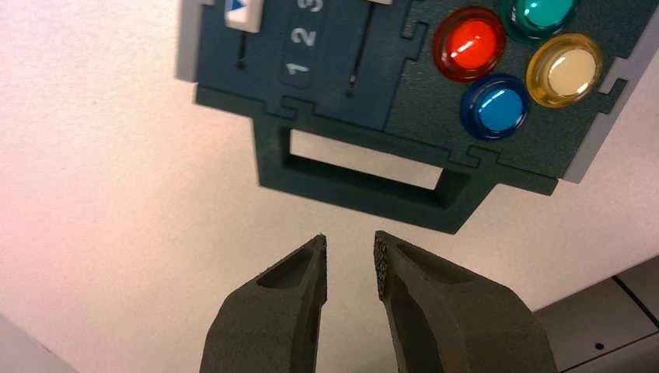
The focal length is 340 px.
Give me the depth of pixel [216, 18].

15.7 cm

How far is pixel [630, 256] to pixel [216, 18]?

36.8 cm

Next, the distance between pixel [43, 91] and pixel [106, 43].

7.0 cm

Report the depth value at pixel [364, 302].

32.4 cm

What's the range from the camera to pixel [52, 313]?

35.3 cm

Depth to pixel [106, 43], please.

24.7 cm

